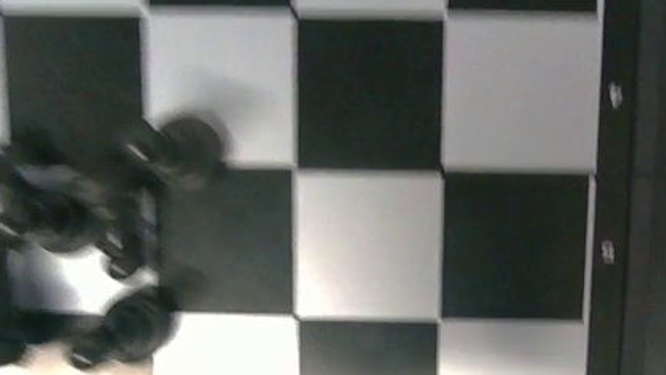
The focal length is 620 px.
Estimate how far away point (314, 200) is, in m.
0.132
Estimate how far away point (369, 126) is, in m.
0.130
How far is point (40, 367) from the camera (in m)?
0.138
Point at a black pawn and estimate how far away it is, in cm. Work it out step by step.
Pixel: (183, 150)
Endpoints: (143, 125), (218, 174)
Span in the image = √((218 - 143)² + (174 - 125)²) = 90 px
Actual span ≈ 1.7 cm
Depth = focal length · actual span / span in the image = 620 · 1.7 / 90 = 11.7 cm
